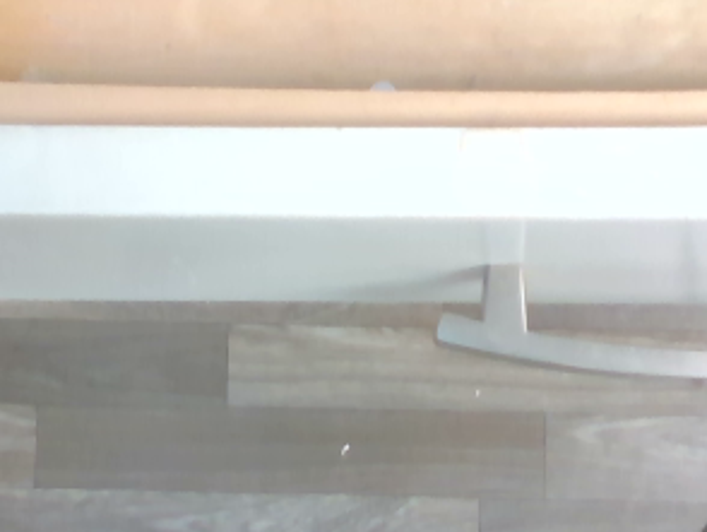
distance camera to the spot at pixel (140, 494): 110.9 cm
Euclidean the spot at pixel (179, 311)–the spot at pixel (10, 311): 13.2 cm
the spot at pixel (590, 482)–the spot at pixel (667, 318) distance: 13.9 cm
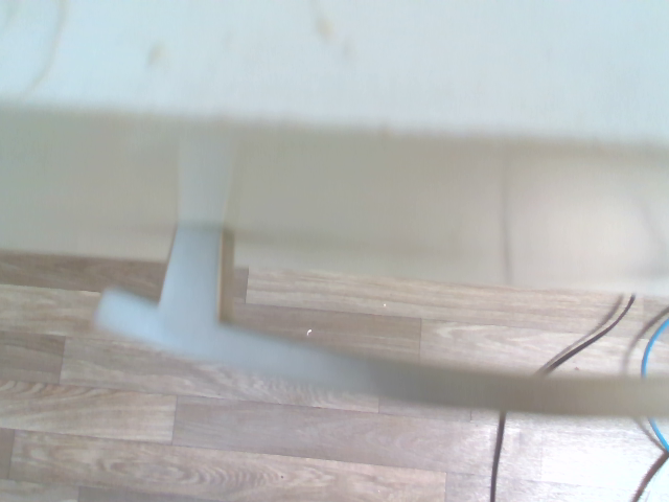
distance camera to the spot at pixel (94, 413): 87.5 cm
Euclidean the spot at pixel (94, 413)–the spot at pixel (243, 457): 21.3 cm
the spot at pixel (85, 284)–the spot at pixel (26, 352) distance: 12.2 cm
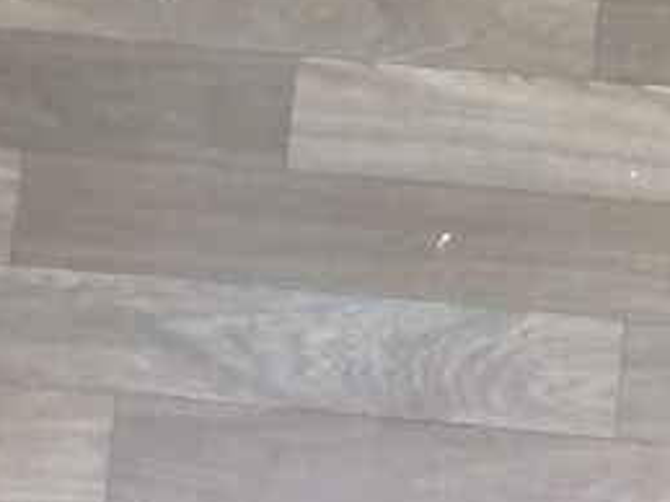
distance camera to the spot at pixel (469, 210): 87.0 cm
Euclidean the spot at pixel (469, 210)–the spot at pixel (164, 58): 19.3 cm
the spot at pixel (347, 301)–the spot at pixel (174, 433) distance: 11.9 cm
